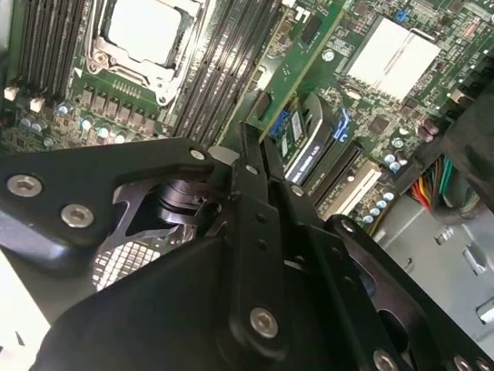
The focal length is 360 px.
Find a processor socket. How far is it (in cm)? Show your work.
Pixel: (151, 13)
Endpoints: (90, 16), (198, 38)
Size in pixels = sqrt((198 - 90)**2 + (38 - 16)**2) = 110 px
True size ~ 7.5 cm
Distance from the camera = focal length * true size / size in pixels = 360 * 7.5 / 110 = 24.5 cm
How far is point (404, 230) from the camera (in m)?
0.279
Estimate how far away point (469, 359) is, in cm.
8.4
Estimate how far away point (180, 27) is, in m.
0.241
